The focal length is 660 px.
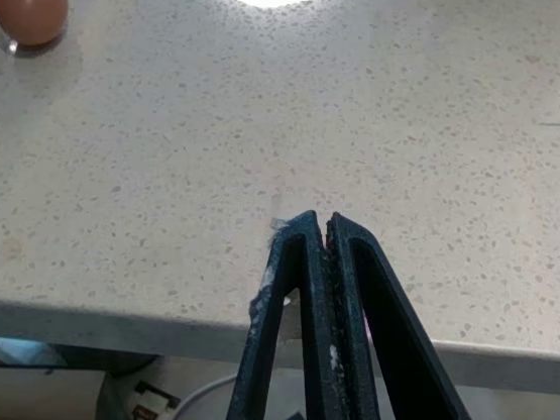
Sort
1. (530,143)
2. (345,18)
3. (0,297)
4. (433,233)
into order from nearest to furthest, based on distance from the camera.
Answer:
(0,297)
(433,233)
(530,143)
(345,18)

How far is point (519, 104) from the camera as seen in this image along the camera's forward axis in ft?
1.33

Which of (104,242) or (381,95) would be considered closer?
(104,242)

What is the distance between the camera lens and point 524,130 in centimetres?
39.2

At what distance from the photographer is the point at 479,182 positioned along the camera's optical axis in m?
0.36

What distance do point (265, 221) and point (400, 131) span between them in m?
0.10

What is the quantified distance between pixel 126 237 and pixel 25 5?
169mm

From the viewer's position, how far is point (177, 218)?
13.43 inches

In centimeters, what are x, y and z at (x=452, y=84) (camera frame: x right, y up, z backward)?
(10.7, 7.7, -41.7)

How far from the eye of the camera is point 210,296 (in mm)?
312

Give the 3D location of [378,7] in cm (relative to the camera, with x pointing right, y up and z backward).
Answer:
(6.8, 13.9, -46.7)

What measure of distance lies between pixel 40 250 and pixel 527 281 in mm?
242

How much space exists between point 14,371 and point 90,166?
653mm

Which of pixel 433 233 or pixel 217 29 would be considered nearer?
pixel 433 233

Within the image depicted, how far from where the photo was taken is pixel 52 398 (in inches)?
35.96

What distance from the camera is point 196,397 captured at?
1195mm

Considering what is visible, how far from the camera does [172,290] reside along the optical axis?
31.3 cm

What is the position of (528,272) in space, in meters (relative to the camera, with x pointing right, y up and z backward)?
(0.123, -0.031, -0.325)

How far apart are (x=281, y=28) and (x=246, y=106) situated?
3.12 inches

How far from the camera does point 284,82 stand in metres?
0.41

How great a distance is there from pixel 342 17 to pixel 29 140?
0.727ft

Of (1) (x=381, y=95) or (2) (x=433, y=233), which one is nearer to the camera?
(2) (x=433, y=233)

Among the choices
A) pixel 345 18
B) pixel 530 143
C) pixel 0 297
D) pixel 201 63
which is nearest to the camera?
pixel 0 297
